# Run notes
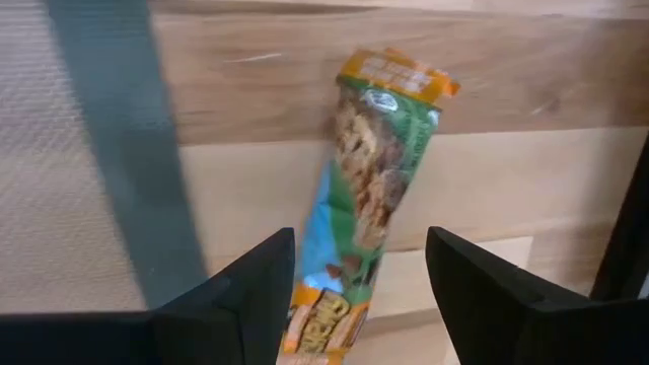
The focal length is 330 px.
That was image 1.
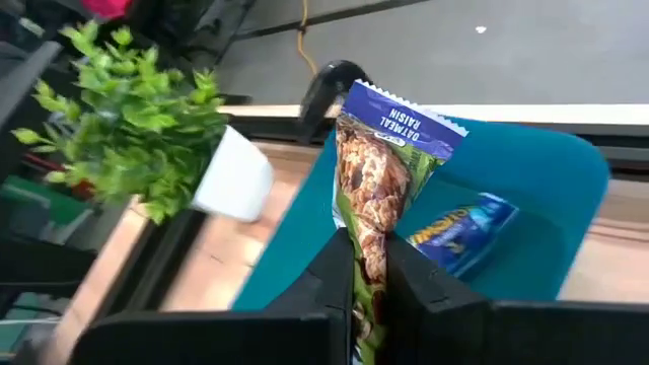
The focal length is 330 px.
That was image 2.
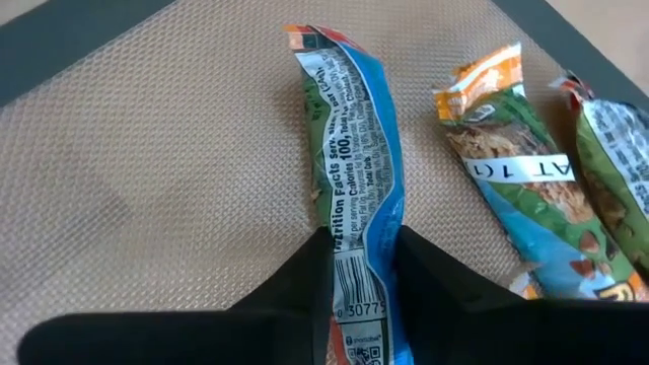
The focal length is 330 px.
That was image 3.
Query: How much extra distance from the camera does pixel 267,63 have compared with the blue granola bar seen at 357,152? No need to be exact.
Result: ~28 mm
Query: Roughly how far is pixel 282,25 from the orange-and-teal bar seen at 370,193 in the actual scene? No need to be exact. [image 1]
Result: ~62 mm
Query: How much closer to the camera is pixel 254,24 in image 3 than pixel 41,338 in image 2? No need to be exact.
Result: 253 mm
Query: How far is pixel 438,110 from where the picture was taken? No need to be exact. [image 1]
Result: ~109 mm
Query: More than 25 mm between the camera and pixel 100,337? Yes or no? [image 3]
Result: yes
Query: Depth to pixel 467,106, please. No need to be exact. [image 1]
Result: ~130 mm
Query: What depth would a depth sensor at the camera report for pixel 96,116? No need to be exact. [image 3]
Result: ~108 mm
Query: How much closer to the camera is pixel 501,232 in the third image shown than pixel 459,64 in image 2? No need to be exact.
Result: 1122 mm
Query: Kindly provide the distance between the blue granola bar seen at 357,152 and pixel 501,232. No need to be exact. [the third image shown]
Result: ~74 mm
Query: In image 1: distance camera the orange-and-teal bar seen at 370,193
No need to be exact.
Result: ~111 mm
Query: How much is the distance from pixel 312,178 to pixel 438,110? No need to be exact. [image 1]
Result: ~51 mm
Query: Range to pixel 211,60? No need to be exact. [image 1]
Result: ~106 mm
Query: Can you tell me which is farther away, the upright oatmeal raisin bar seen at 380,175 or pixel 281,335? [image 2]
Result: the upright oatmeal raisin bar seen at 380,175
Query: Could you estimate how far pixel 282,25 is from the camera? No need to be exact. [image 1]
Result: ~107 mm
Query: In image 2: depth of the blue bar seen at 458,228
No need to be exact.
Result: ~167 mm
